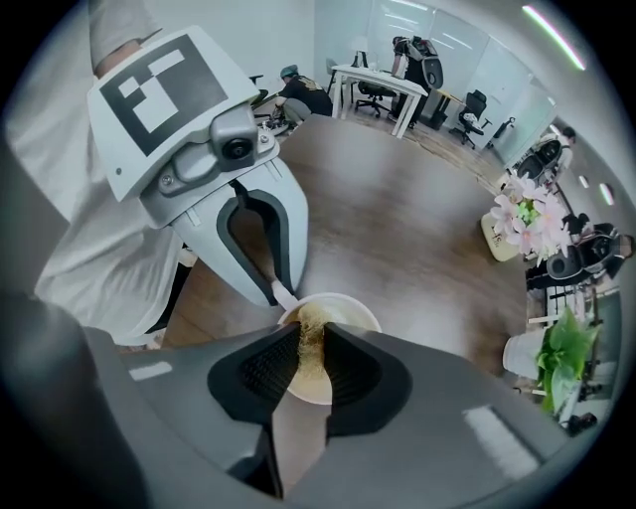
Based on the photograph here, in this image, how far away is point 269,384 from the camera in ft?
0.216

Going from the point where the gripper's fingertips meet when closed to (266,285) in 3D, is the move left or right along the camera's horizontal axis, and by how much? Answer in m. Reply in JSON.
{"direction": "left", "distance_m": 0.031}

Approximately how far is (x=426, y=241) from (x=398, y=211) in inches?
2.90

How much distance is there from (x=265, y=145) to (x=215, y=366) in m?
0.123

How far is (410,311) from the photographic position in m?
0.190

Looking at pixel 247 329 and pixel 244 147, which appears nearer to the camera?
pixel 244 147

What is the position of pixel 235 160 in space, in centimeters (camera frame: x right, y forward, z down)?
(-4.9, 7.7, -5.4)

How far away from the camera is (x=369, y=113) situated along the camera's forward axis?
2.011 metres

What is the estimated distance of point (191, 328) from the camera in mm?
167

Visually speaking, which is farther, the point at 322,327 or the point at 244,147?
the point at 322,327

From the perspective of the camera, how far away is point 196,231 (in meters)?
0.080

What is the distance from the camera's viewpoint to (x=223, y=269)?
9.1 cm

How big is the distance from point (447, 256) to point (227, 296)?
37.0cm

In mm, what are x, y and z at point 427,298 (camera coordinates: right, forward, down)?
(173, 197, 76)

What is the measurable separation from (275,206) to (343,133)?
1.236 ft

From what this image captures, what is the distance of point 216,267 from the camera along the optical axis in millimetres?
89

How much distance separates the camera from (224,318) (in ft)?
0.580

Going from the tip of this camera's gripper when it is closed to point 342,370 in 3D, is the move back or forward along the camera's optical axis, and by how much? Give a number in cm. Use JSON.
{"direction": "back", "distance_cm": 3.2}

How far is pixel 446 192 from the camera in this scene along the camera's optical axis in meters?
0.283

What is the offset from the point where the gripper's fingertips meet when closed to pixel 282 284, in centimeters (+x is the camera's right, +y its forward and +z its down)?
(-2.0, 1.1, -2.5)

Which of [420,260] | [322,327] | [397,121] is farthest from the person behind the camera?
[397,121]

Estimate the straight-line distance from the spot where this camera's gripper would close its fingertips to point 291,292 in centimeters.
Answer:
2.6

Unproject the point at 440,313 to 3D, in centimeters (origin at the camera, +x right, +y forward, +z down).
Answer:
(19.7, 18.8, 10.2)

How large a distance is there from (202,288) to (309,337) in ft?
0.607

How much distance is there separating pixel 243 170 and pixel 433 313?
29.4cm

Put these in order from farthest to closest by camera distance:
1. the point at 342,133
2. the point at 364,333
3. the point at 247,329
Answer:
the point at 342,133 → the point at 247,329 → the point at 364,333

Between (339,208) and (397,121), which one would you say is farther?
(397,121)
